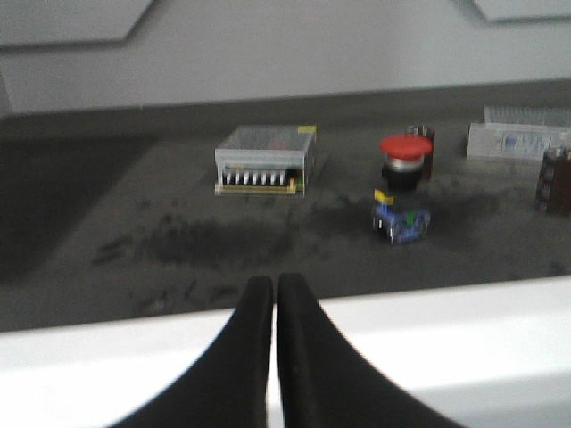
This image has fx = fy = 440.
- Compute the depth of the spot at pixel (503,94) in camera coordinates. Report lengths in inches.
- about 34.0 in
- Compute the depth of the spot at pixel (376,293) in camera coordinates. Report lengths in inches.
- about 11.5 in
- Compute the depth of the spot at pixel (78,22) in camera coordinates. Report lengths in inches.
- about 33.0 in
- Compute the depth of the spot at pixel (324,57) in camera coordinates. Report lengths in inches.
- about 36.7 in
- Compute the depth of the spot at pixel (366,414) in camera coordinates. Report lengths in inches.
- about 2.4 in
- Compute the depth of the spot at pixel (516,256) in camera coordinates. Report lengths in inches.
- about 12.9 in
